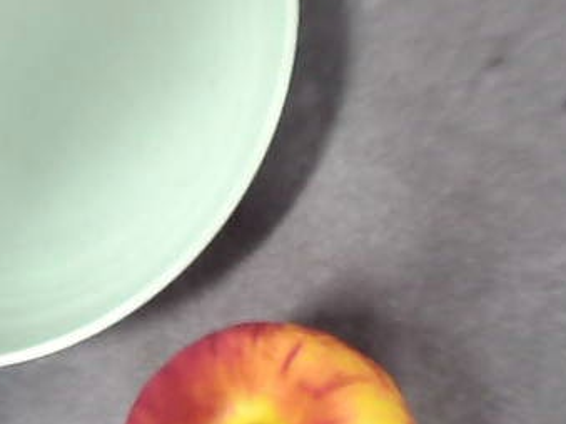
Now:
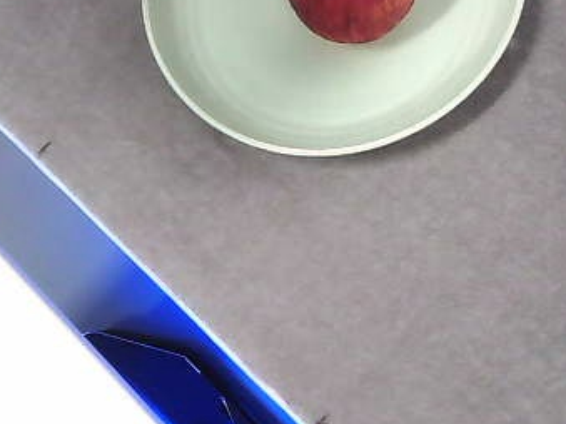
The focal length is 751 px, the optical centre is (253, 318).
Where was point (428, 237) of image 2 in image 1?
out of view
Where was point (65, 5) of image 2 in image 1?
out of view
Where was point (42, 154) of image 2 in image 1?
out of view
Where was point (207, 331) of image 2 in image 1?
out of view
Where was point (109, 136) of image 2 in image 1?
out of view
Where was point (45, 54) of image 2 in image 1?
out of view
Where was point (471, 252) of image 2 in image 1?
out of view
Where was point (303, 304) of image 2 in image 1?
out of view
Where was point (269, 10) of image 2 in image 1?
out of view
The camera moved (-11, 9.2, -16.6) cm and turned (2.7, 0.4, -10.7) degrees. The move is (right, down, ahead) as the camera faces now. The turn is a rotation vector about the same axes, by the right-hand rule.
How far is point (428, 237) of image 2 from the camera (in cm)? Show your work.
Match in image 1: out of view, so can't triangulate
Depth ≈ 38.8 cm
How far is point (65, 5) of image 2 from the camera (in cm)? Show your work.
Match in image 1: out of view, so can't triangulate
Depth ≈ 44.3 cm
